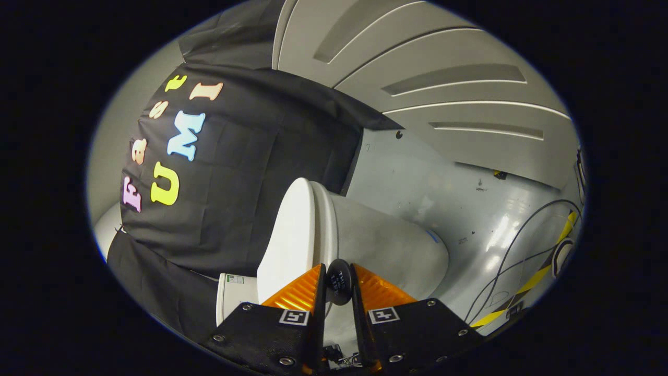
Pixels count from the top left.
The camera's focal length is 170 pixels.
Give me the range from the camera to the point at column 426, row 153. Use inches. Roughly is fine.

approximately 26 inches

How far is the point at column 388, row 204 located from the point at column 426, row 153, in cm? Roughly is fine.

approximately 34 centimeters

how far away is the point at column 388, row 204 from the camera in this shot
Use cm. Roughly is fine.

approximately 82 centimeters

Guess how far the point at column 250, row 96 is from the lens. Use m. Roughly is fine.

approximately 0.87 meters

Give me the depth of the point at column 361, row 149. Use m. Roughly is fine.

approximately 1.21 meters

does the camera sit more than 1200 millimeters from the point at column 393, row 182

no

